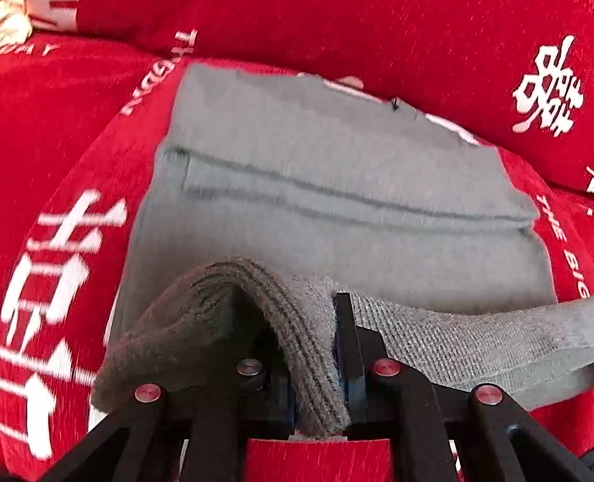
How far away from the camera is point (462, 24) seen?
0.337 meters

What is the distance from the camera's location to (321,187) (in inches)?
10.05

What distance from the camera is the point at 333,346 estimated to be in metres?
0.092

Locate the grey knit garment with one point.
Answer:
[327,196]

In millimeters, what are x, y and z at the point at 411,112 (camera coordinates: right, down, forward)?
(161, -181, 419)

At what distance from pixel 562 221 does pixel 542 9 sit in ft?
1.167

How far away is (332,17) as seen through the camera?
345 mm

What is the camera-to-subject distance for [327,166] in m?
0.272

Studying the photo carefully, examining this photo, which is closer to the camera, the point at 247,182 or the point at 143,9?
the point at 247,182

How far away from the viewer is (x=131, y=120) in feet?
0.973

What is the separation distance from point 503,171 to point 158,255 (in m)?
0.432

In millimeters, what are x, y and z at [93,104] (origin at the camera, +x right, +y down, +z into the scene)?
(-229, -145, 292)

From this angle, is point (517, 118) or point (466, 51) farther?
point (517, 118)

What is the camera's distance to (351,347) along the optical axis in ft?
0.295

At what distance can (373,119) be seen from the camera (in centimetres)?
37.8

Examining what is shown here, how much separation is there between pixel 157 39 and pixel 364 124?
31.7 centimetres

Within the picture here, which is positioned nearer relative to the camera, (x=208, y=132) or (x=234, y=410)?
(x=234, y=410)

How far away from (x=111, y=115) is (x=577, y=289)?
0.612 m
